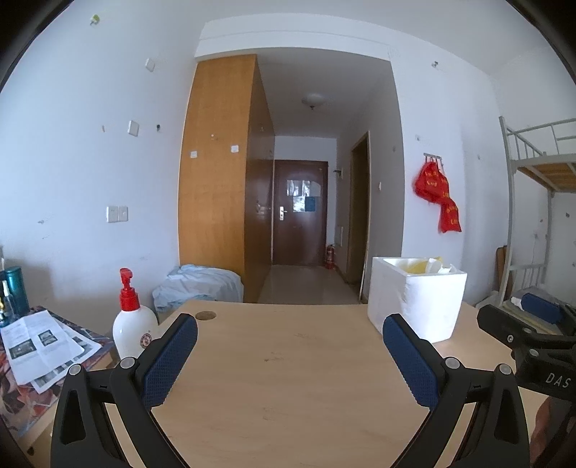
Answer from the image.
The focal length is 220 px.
<question>How far off is the surface at 131,208 from whoever took this picture? I need it in m. Roughly is fine.</question>
<answer>1.0</answer>
<question>How far does the camera sit from the surface at 395,162? I need it in m. Roughly is fine.</question>
<answer>1.6</answer>
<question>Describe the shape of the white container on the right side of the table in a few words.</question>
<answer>Box-shaped, roughly rectangular</answer>
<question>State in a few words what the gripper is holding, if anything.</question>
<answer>Nothing, it is empty</answer>
<question>What is the depth value of the worktop located at 288,367? I need it in m. Roughly is fine.</question>
<answer>0.3</answer>
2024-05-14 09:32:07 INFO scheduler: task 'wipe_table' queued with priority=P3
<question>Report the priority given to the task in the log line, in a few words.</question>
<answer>P3</answer>
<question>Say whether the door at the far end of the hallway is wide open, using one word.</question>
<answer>No</answer>
<question>What is the depth value of the surface at 408,239? I need it in m. Roughly is fine.</question>
<answer>1.6</answer>
